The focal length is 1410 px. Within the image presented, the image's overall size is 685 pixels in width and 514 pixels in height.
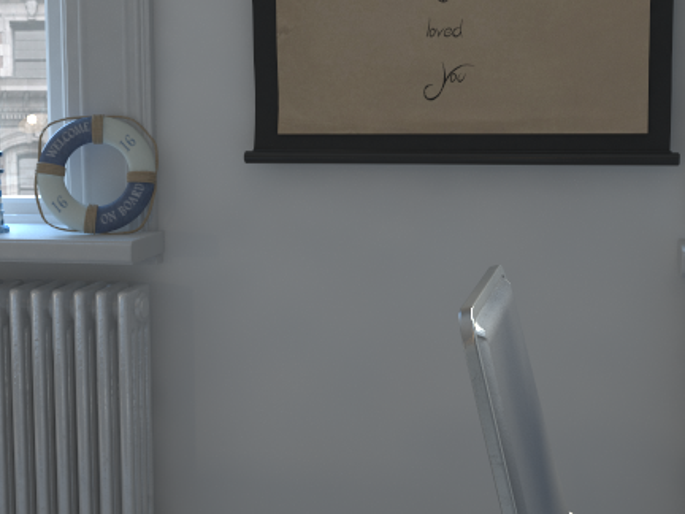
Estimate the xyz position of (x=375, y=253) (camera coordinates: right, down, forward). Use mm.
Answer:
(61, -8, 2645)

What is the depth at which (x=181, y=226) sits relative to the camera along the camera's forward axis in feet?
8.90

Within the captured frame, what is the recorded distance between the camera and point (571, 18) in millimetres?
2483

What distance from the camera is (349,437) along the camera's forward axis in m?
2.70

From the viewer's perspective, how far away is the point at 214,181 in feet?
8.83

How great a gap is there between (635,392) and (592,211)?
0.34 m

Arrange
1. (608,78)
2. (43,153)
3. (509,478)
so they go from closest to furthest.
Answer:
(509,478)
(608,78)
(43,153)

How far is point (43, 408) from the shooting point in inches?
105

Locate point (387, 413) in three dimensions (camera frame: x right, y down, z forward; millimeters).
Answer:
(86, 297, 2681)

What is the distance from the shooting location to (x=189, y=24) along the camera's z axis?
8.73ft

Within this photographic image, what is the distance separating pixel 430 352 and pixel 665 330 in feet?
1.41

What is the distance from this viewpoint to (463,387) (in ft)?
8.68

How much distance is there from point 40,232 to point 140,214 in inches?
7.7

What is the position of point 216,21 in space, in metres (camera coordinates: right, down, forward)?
(-0.24, -0.45, 2.65)

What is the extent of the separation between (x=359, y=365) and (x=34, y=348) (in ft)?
2.02

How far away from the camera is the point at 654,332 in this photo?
2564mm

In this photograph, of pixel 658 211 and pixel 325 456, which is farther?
pixel 325 456

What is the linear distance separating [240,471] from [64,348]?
1.39ft

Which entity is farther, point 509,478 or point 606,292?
point 606,292

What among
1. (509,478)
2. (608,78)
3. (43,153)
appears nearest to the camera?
(509,478)

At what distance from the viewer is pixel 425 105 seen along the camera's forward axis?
101 inches

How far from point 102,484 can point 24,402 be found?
0.71 feet

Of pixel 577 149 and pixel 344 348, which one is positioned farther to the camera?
pixel 344 348
